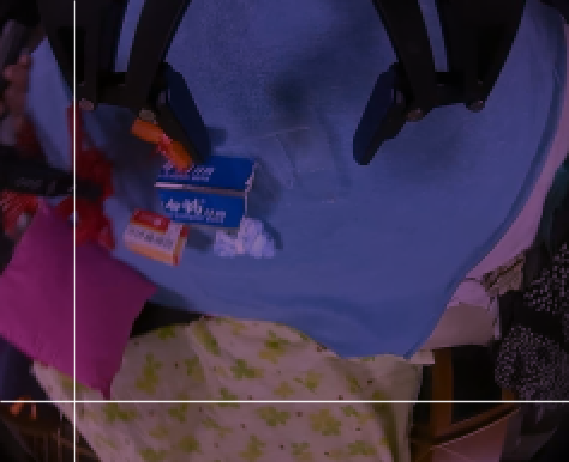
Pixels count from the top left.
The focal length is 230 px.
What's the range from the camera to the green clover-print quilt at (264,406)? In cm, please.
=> Approximately 69.3 cm
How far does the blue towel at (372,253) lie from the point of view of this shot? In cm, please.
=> Approximately 30.0 cm
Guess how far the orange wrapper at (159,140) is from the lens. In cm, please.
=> Approximately 16.9 cm
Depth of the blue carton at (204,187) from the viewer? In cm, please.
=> Approximately 18.9 cm
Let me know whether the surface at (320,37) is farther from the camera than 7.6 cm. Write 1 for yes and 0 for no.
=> 1
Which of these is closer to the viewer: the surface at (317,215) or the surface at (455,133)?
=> The surface at (455,133)
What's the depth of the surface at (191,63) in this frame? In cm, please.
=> Approximately 13.5 cm
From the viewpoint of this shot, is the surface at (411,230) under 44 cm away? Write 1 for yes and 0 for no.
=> 1
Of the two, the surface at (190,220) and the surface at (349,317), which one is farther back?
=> The surface at (349,317)
